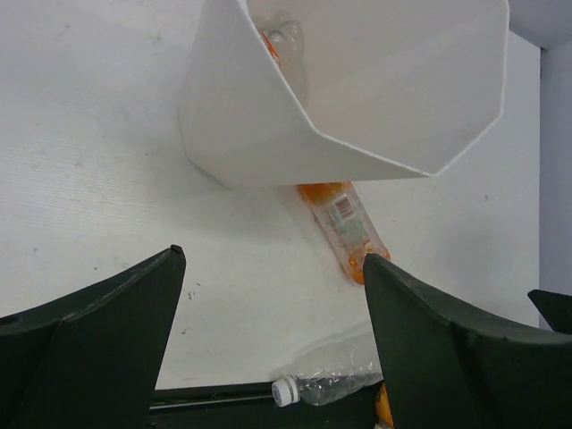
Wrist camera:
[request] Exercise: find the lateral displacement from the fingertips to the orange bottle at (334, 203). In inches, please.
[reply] right by 2.6 inches
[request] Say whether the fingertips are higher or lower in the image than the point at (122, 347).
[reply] higher
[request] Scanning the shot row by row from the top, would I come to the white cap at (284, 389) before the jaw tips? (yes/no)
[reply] no
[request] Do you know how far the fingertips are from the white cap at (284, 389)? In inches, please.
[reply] approx. 13.2 inches
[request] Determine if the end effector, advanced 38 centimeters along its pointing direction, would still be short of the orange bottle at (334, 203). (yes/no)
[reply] no
